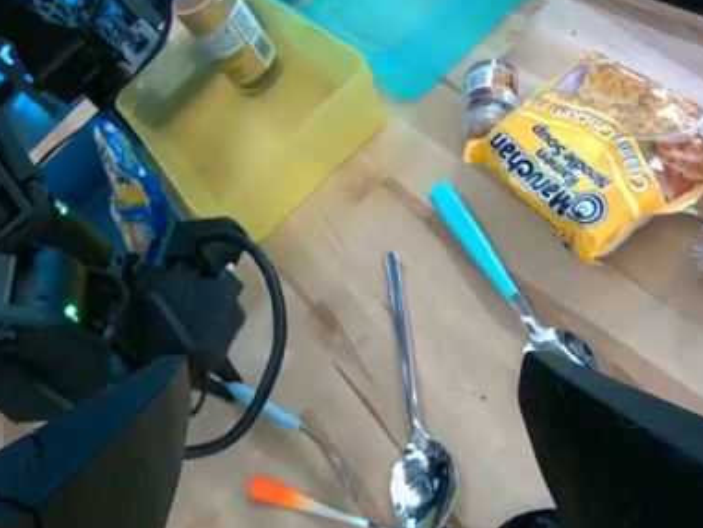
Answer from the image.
If I want the fingers aimed exactly at the spoon at (421, 488), how do I shift them without going forward? Measure in cm. -> Correction is 5.4 centimeters right and 18.0 centimeters down.
For the TCP to reach the packet at (611, 152), what translation is needed in the TCP frame? Measure in cm. -> The move is 17.1 centimeters right, 0.3 centimeters up and 27.2 centimeters forward.
How far forward of the tool tip is the spoon at (421, 488), along the tool axis? Measure in cm. -> 19.0 centimeters or so.
